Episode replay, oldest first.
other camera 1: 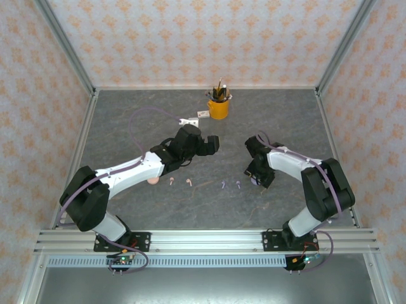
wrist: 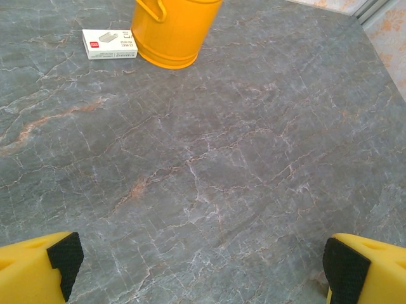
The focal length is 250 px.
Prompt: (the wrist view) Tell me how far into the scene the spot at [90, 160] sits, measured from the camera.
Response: I'd say 237 mm.

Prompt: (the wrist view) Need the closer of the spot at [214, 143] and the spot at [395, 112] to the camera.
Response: Should be the spot at [214, 143].

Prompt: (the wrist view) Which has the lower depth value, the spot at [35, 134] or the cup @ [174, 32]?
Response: The spot at [35, 134], it seems.

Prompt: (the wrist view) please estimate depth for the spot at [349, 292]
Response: It's about 76 mm away.

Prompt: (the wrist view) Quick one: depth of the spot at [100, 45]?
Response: About 274 mm from the camera.

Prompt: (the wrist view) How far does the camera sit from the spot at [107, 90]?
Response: The spot at [107, 90] sits about 272 mm away.

